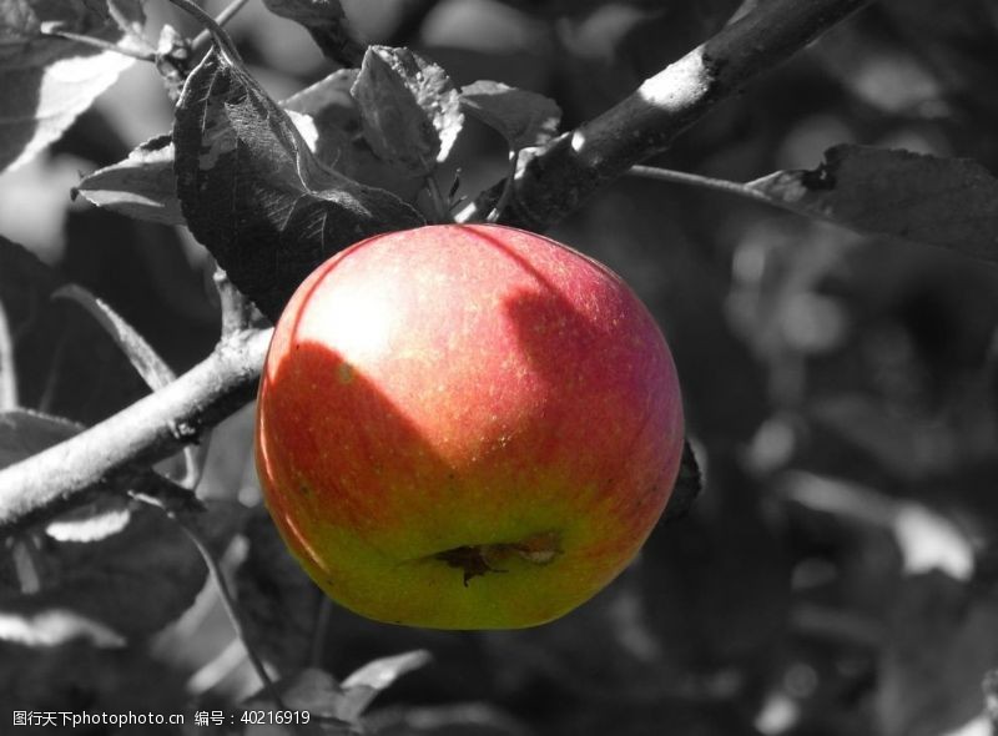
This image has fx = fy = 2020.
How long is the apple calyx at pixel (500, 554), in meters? 0.022 meters
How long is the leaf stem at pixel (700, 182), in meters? 0.029 meters
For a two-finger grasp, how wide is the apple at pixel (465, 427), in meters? 0.070 meters
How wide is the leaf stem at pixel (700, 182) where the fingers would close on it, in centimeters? 0.2 centimeters
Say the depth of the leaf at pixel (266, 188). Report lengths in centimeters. 36.1 centimeters
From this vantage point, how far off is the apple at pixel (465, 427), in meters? 0.322 meters
